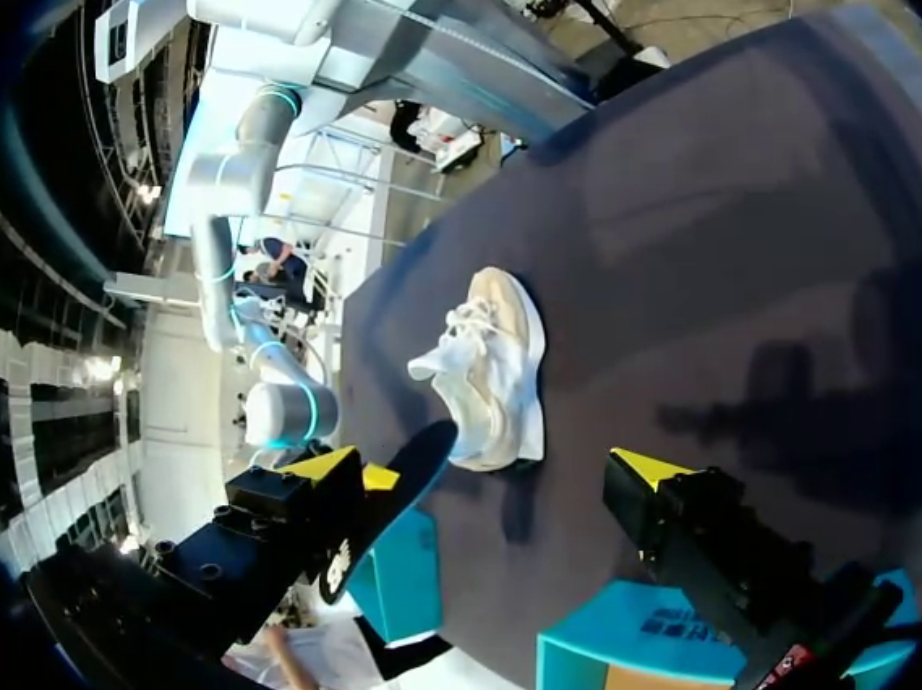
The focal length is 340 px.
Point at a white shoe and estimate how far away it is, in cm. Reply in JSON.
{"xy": [482, 365], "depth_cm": 41.0}
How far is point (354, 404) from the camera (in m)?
1.026
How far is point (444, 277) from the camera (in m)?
0.684
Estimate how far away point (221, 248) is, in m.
0.506
